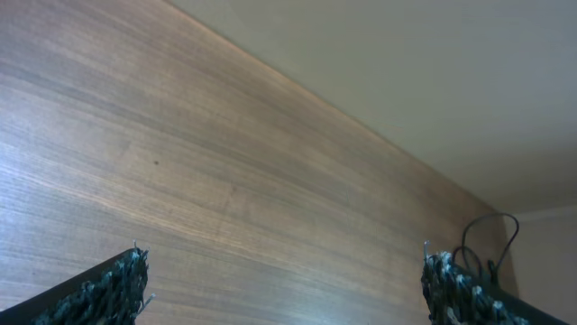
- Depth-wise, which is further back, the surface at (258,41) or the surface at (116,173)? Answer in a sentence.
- When the surface at (258,41) and the surface at (116,173) are compared by camera distance, the farther is the surface at (258,41).
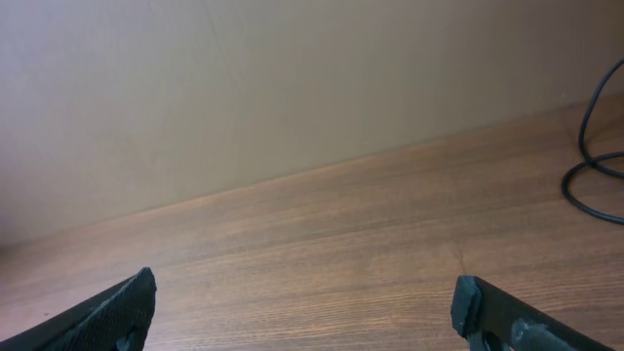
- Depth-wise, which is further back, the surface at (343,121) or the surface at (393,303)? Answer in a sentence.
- When the surface at (343,121) and the surface at (393,303) are compared by camera distance, the farther is the surface at (343,121).
